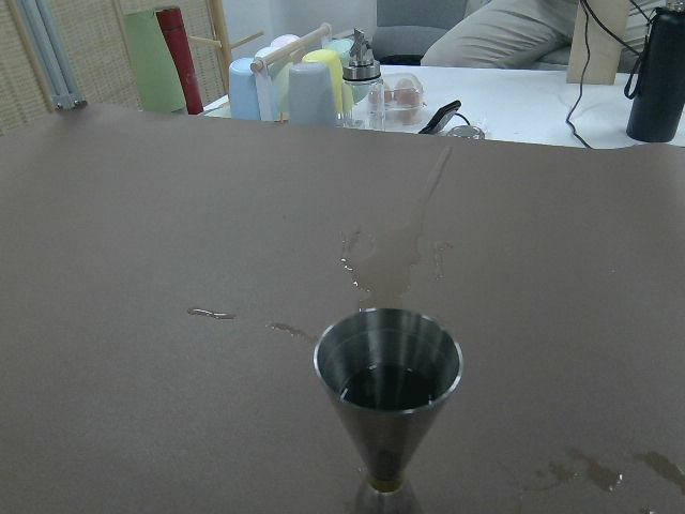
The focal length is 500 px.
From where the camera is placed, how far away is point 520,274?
0.373 metres

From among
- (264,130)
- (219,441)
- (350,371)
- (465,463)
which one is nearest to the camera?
(350,371)

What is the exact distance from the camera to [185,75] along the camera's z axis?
847mm

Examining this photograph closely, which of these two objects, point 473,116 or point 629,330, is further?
point 473,116

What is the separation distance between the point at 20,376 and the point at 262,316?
6.32 inches

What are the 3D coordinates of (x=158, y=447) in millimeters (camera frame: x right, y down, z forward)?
(-101, 103, 273)

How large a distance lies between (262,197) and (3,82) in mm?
986

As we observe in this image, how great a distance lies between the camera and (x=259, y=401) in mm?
294

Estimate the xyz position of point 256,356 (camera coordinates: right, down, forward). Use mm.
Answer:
(-56, 63, 324)

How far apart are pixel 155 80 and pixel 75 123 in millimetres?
138

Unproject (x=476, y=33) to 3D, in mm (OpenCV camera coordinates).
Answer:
(342, -578, 1272)

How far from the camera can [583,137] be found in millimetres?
819

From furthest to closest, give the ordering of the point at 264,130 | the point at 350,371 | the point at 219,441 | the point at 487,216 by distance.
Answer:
the point at 264,130
the point at 487,216
the point at 219,441
the point at 350,371

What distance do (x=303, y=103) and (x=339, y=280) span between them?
395mm

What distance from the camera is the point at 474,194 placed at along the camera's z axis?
47.9 cm

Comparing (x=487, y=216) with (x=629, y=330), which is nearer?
(x=629, y=330)

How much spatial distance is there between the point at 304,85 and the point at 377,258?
379 millimetres

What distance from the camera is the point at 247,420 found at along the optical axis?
0.930ft

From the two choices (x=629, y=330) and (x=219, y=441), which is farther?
(x=629, y=330)

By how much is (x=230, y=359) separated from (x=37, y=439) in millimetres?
115

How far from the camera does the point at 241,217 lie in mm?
475

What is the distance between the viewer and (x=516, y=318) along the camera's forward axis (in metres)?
0.335

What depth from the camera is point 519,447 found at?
0.257 m
